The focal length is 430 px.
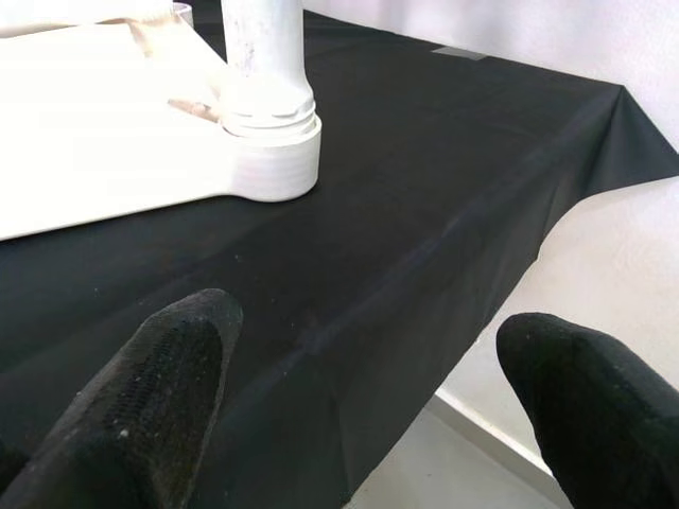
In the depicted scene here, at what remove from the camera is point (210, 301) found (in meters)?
0.092

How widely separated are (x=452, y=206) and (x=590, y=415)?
0.211m

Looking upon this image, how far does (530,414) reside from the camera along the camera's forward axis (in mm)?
89

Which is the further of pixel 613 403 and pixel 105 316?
pixel 105 316

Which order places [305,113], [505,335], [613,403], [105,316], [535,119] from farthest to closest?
1. [535,119]
2. [305,113]
3. [105,316]
4. [505,335]
5. [613,403]

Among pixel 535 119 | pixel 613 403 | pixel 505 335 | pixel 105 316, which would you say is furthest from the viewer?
pixel 535 119

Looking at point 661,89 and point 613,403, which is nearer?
point 613,403

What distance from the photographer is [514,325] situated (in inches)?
3.88

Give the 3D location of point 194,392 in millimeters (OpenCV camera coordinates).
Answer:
(-25, 23, 72)

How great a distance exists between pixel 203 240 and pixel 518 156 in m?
0.240

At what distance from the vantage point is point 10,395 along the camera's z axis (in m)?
0.148

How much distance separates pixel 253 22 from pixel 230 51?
22 mm

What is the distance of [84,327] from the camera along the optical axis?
0.177m

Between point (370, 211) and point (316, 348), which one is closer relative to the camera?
point (316, 348)

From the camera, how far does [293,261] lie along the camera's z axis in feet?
0.739

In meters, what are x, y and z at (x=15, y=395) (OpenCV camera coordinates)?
(-0.114, 0.048, 0.148)

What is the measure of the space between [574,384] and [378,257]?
6.24 inches

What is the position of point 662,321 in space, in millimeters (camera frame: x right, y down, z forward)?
(381, 81, 520)

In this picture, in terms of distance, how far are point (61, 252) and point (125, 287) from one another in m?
0.046

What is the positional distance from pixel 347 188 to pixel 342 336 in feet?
0.384

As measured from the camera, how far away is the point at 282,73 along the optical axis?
0.230 m

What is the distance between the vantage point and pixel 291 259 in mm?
227

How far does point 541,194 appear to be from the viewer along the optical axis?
0.342 meters
